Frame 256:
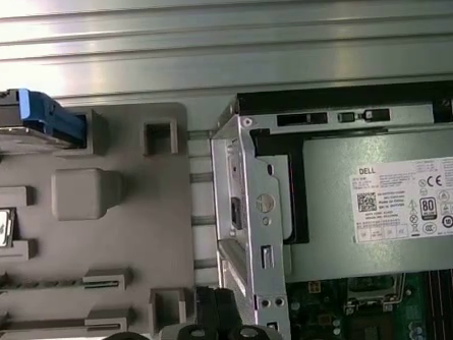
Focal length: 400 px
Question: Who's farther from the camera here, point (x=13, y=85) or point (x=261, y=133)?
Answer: point (x=13, y=85)

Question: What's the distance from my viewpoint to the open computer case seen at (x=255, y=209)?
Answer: 8.1 inches

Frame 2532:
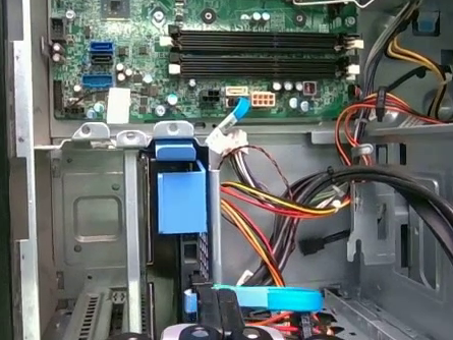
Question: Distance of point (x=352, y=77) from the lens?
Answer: 13.1 inches

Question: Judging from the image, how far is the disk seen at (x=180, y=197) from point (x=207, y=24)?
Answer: 7.3 inches

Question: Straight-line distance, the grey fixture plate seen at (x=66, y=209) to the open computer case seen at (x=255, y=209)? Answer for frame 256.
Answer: 4.2 inches

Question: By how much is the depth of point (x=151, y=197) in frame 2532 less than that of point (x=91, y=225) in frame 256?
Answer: 7.3 inches

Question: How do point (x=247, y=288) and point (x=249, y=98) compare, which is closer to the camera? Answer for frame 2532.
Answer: point (x=247, y=288)

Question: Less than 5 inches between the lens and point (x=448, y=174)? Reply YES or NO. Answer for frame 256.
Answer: NO

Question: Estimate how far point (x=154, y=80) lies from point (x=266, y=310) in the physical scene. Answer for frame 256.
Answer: 9.6 inches

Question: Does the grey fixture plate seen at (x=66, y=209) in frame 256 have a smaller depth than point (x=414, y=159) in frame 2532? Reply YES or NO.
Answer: YES

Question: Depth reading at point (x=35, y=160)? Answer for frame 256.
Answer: 13.7 inches

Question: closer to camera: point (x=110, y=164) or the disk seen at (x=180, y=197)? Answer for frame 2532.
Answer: the disk seen at (x=180, y=197)

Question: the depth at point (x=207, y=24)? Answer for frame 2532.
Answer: 12.1 inches

